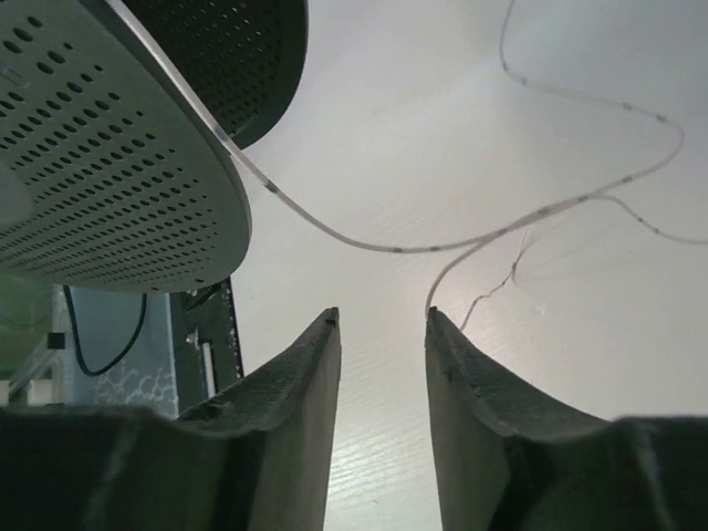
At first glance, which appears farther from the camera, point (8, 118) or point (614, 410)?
point (614, 410)

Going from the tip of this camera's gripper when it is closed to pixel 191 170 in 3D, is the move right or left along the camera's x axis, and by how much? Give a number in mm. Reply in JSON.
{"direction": "left", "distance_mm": 41}

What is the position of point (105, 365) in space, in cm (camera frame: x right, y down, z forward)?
(-34.8, 14.1, 69.4)

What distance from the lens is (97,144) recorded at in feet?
0.304

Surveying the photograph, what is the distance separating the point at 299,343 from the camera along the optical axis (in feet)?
0.378

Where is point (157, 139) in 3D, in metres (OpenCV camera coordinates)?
(-0.035, -0.023, 0.089)

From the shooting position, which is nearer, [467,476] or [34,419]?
[34,419]

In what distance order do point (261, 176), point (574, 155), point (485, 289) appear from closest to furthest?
point (574, 155), point (485, 289), point (261, 176)

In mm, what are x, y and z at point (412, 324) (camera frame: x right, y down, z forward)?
(40, 40, 320)

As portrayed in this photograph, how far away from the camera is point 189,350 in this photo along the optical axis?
0.527m

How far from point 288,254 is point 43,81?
1.161 feet

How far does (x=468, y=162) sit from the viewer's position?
30.6 cm

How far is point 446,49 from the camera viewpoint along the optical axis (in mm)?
333

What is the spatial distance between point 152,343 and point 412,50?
1.500 ft

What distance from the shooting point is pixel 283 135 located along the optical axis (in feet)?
1.526

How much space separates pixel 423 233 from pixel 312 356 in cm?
23.2

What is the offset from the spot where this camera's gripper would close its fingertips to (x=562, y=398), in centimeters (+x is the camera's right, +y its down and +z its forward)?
(10.0, 5.3, 9.3)

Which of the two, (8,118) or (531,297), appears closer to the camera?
(8,118)

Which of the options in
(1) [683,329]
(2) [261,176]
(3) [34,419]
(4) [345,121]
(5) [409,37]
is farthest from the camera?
(2) [261,176]

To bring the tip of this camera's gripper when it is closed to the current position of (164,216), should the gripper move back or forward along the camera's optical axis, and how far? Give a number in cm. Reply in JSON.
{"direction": "back", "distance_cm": 3.4}

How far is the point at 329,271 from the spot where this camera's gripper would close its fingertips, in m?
0.242

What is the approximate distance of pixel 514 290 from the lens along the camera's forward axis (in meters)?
0.270

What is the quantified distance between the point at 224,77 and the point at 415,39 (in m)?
0.241

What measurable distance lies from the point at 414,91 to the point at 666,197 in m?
0.193

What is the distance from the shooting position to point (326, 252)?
394 mm

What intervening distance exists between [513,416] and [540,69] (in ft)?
0.871

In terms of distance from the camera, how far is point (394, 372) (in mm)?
326
